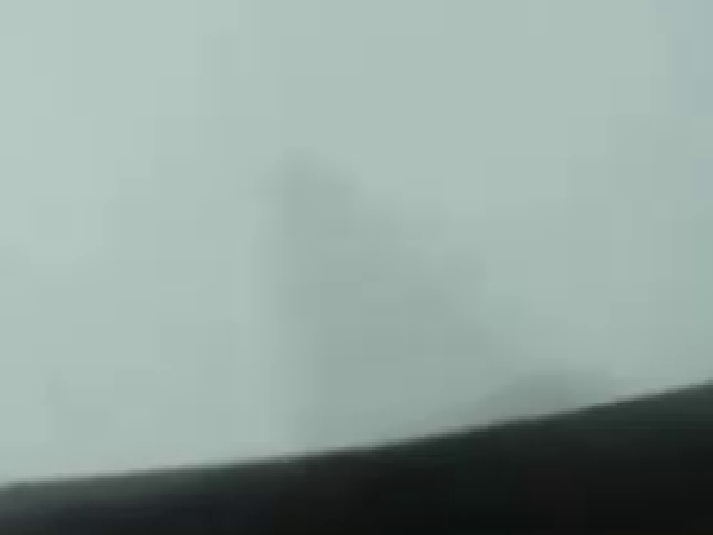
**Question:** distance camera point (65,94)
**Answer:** 0.641 m

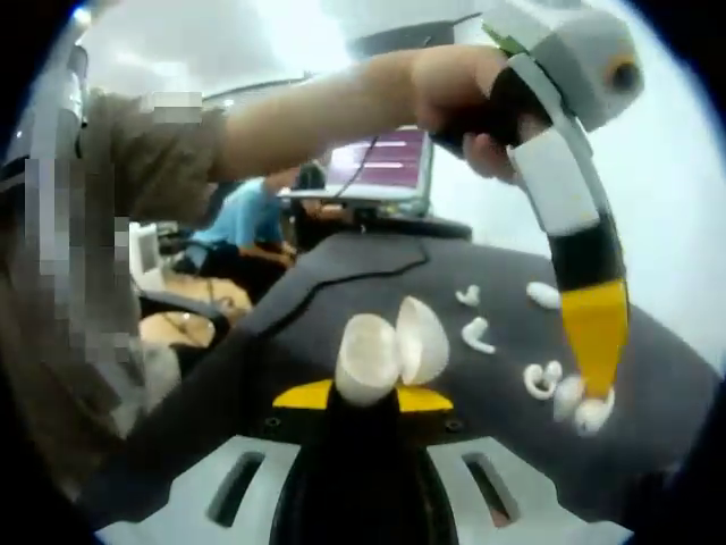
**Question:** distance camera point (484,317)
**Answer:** 0.216 m

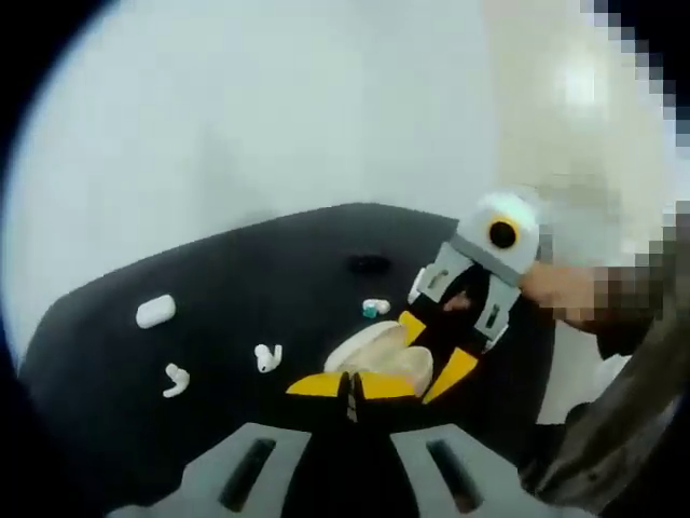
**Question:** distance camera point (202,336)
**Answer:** 0.191 m

